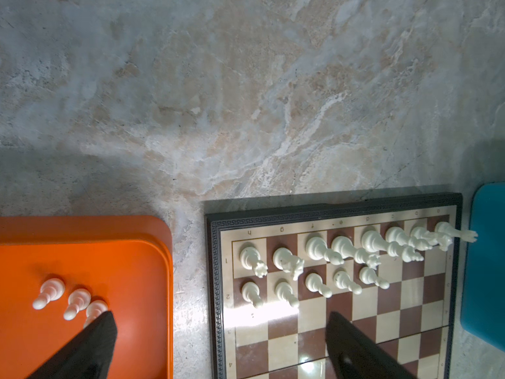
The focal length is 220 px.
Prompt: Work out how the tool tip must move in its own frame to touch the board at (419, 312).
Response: right by 8.9 in, then down by 5.2 in, then forward by 4.0 in

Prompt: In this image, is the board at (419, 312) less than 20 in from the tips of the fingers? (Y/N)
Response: Y

